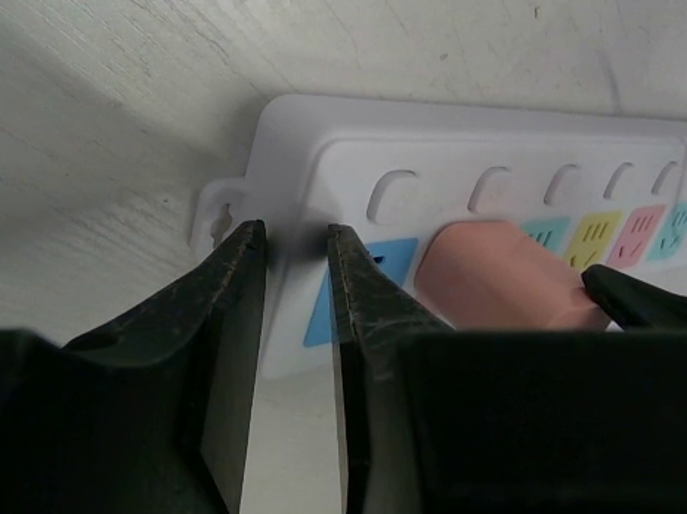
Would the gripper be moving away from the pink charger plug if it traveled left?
Yes
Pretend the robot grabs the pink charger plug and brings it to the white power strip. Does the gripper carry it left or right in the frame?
right
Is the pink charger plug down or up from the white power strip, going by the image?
down
